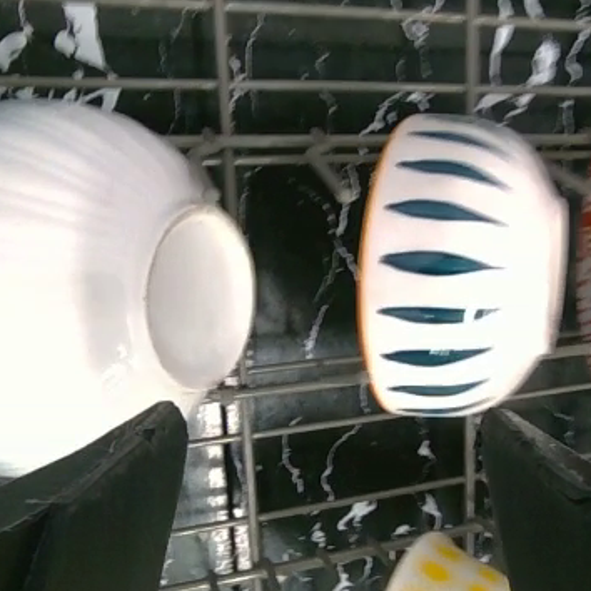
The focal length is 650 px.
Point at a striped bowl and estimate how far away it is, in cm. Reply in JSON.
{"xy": [459, 261], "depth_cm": 19.2}
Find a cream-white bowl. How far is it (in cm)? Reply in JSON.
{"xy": [42, 286], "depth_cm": 16.1}
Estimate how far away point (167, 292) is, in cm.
17.9
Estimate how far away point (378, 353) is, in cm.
20.5
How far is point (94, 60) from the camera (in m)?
0.265
